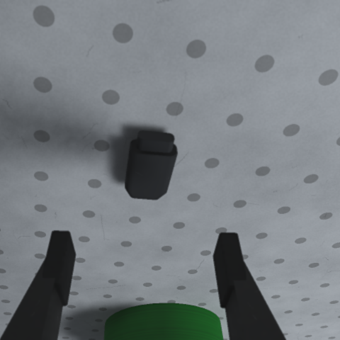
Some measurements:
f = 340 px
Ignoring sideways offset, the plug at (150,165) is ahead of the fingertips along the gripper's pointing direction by 3.8 cm.
